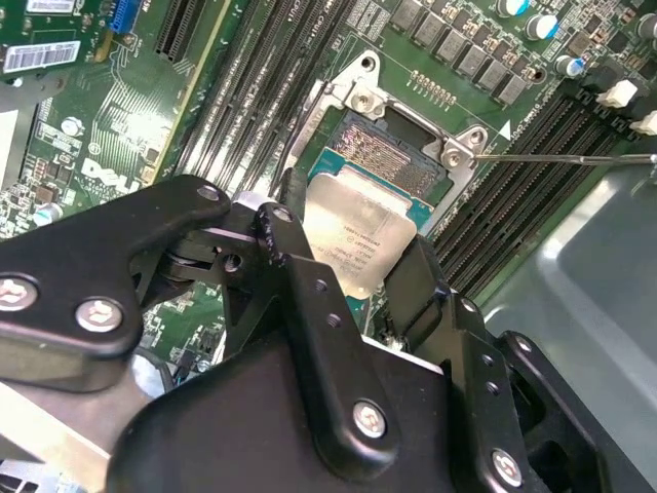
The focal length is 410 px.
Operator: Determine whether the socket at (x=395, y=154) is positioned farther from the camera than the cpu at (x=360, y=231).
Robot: Yes.
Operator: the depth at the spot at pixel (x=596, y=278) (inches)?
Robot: About 6.7 inches.
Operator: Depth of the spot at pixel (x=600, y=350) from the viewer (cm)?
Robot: About 15.4 centimetres.
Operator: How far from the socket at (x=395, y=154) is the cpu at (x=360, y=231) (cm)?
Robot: About 4.9 centimetres.
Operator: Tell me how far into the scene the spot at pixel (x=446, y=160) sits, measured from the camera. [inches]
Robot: About 6.8 inches.
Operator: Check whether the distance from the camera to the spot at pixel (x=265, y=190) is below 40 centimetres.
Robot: Yes.
